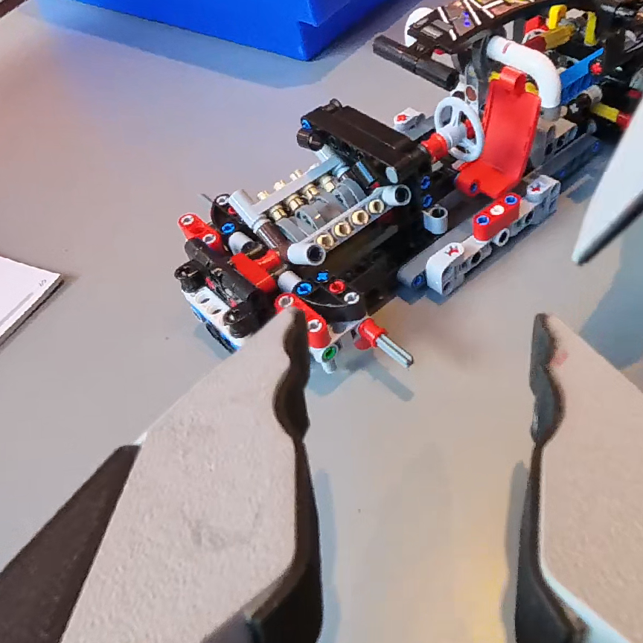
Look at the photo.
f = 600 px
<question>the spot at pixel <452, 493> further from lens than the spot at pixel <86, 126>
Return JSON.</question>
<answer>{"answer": false}</answer>
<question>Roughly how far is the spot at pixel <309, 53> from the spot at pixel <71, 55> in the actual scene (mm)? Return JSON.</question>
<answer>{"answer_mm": 161}</answer>
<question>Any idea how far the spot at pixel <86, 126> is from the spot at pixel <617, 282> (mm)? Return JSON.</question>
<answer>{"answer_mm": 296}</answer>
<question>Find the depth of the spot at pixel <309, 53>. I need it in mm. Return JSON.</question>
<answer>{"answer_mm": 370}</answer>
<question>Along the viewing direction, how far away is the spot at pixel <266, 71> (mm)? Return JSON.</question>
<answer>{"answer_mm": 375}</answer>
